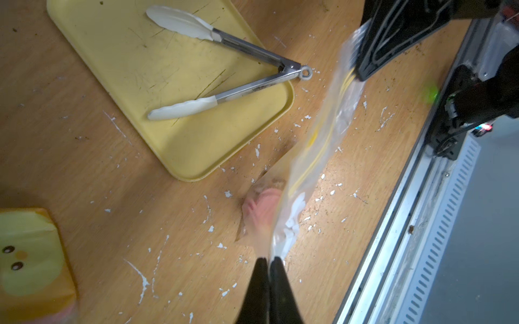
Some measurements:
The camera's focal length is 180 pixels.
With the gripper as reference, the yellow tray near (155,68) sits to the left.
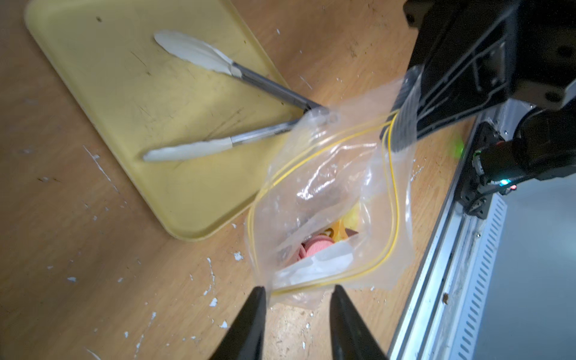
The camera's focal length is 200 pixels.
With the gripper as reference, the pale yellow plastic tray near (153,101) sits to the left.
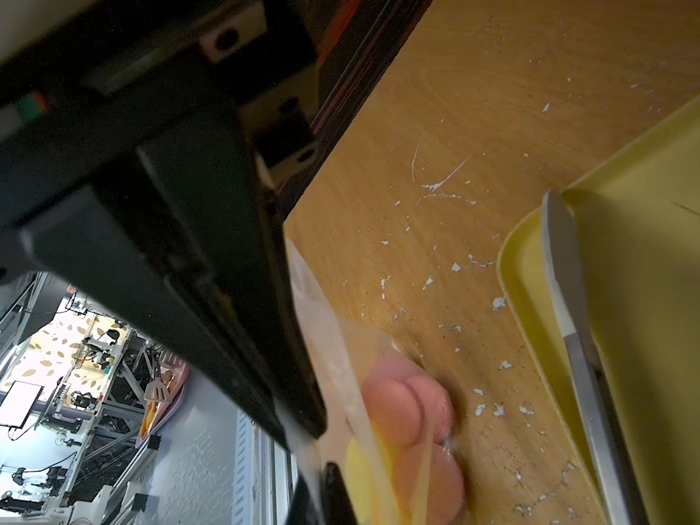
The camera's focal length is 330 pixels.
With the gripper as reference, the yellow tray near (677,208) sits to the right.
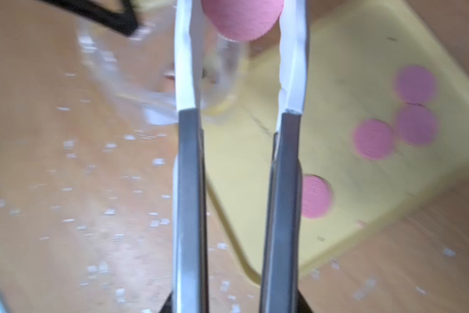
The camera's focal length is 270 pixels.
With the gripper as reference, the yellow tray near (372,37) sits to the right.
